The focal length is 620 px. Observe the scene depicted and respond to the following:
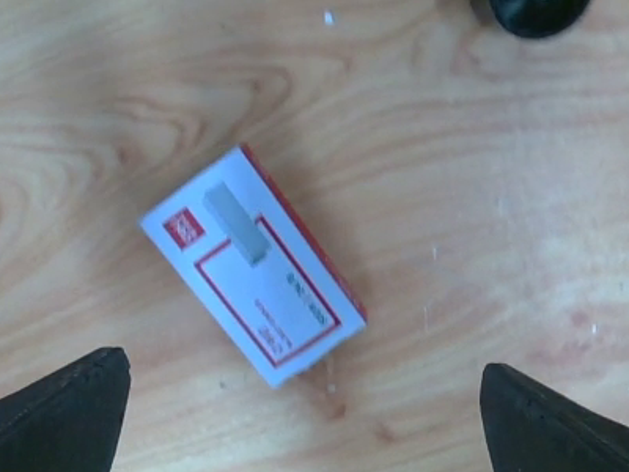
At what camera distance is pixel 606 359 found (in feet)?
0.702

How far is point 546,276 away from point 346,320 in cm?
7.0

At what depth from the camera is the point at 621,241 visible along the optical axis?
0.672ft

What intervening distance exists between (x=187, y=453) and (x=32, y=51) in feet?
0.470

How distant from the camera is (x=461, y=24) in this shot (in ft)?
0.620

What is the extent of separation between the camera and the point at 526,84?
19.3 cm

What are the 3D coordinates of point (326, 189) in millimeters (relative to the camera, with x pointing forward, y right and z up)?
(199, 4, 14)

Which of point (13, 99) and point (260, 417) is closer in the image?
point (13, 99)

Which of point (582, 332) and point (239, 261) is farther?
point (582, 332)

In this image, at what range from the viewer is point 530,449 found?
0.114 m

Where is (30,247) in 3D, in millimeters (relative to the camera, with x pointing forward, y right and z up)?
(199, -93, -4)

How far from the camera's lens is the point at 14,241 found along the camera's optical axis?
0.199 metres

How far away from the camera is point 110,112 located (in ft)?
0.627

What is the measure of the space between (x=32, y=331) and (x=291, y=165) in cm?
10.5

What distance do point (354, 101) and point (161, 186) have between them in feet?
0.217

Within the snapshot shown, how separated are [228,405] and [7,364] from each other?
0.079 meters

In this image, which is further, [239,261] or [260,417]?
[260,417]

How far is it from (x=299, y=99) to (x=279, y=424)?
0.366ft

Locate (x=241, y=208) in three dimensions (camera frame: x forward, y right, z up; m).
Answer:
(0.188, -0.022, 0.008)

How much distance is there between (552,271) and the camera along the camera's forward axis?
0.206 metres

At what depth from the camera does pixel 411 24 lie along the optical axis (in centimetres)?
18.9
